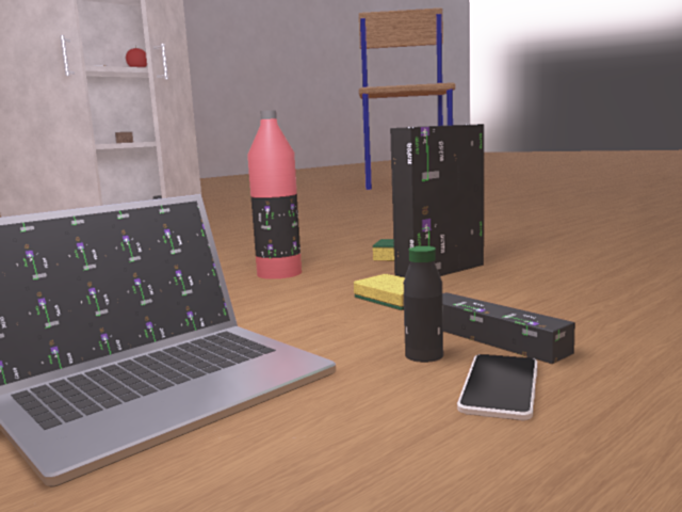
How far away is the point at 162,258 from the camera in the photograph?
30.52 inches

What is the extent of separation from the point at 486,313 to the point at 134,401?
41.6 centimetres

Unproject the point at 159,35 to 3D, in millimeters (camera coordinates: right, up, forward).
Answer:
(-576, 698, 1895)

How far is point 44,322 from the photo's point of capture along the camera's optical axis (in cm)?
67.0

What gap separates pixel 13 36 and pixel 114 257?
1.295 meters

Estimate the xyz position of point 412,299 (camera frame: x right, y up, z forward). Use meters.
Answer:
(0.082, -0.049, 0.680)

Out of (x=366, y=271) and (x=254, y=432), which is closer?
(x=254, y=432)

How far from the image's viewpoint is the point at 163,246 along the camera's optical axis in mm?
780

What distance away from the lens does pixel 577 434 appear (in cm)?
51.5

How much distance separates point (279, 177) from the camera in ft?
3.592

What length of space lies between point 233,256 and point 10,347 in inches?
29.00

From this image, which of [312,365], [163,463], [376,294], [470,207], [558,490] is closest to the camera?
[558,490]

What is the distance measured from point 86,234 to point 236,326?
0.226m

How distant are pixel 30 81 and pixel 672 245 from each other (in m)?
1.707

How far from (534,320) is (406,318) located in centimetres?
15.0

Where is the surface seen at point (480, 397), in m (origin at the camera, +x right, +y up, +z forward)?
(0.134, -0.136, 0.577)

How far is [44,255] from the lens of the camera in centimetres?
68.6

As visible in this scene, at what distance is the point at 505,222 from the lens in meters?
1.656

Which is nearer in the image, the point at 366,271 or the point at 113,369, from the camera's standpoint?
the point at 113,369

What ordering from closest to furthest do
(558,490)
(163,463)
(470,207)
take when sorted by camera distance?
(558,490)
(163,463)
(470,207)

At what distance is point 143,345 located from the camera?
28.87 inches

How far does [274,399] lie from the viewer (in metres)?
0.613
